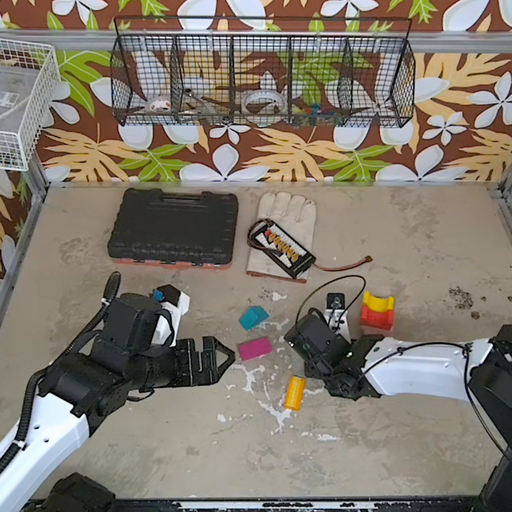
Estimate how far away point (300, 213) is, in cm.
115.2
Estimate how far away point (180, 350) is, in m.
0.692
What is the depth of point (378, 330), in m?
0.959
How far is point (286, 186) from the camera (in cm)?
126.9
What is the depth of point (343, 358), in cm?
69.3
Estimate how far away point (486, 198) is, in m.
1.213
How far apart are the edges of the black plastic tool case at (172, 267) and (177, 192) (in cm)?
20.4
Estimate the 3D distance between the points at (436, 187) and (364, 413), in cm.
63.1
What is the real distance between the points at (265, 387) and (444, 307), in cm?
41.1
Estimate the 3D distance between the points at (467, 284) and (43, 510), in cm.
88.2
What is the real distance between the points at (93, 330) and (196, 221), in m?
0.506
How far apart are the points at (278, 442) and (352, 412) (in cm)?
14.4
